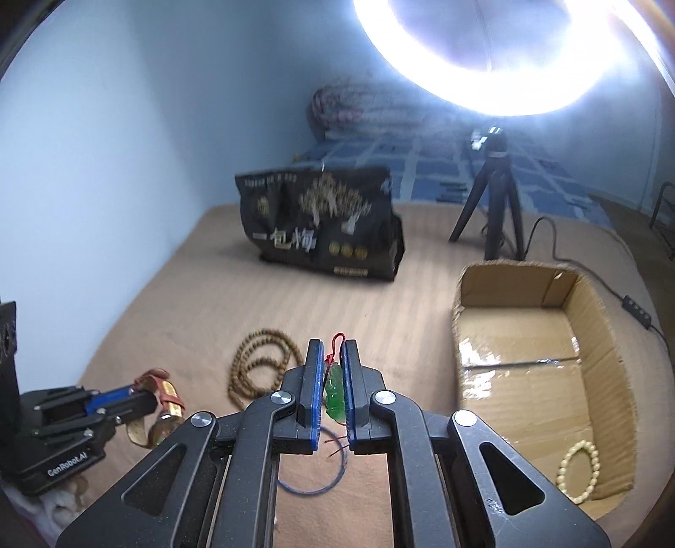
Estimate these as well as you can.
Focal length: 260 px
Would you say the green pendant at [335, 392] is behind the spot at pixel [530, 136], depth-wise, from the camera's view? no
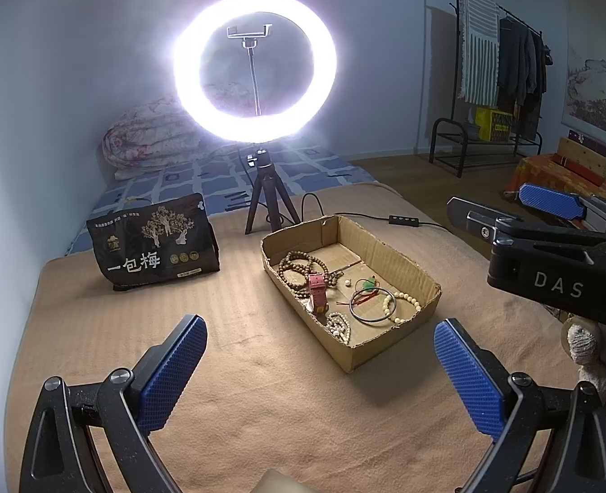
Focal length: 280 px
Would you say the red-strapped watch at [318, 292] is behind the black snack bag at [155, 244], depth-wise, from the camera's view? no
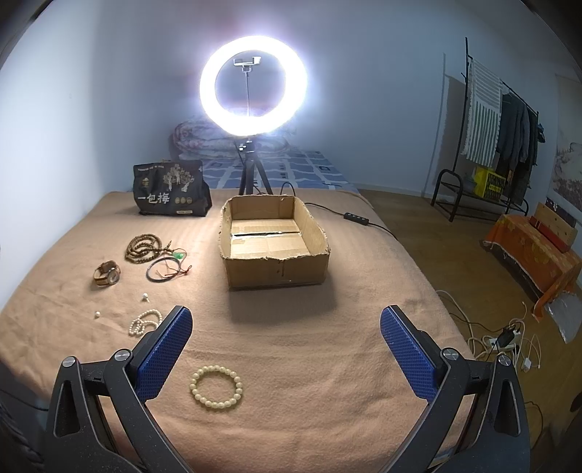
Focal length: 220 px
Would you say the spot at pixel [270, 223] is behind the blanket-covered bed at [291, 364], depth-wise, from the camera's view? yes
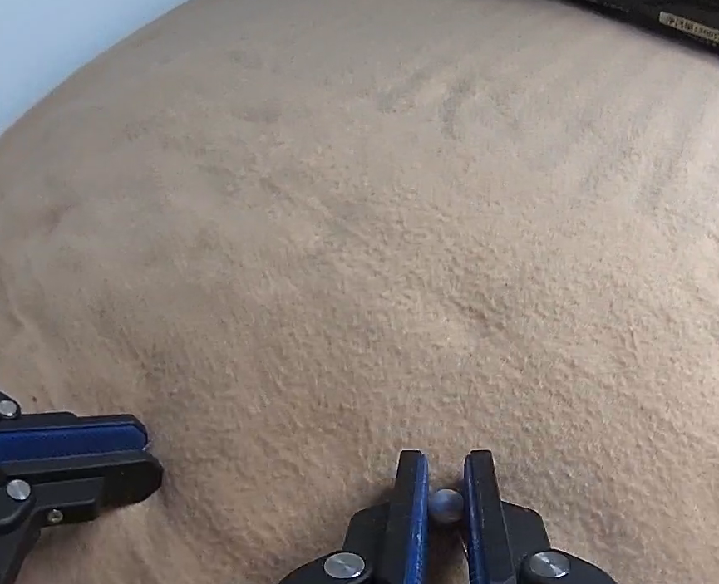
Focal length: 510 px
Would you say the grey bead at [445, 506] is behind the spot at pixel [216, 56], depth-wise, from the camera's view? no
